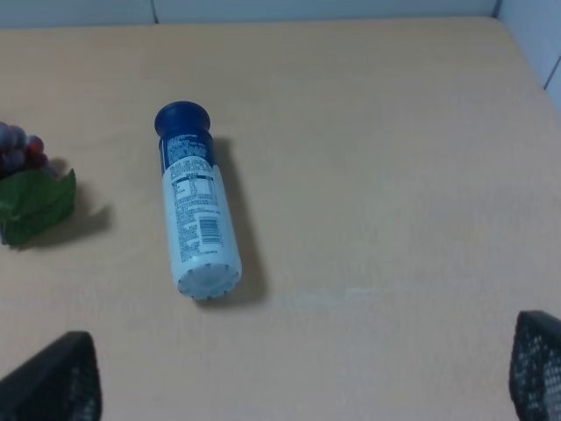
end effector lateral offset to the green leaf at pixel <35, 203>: Left 7.2 inches
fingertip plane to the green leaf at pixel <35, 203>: 11.3 inches
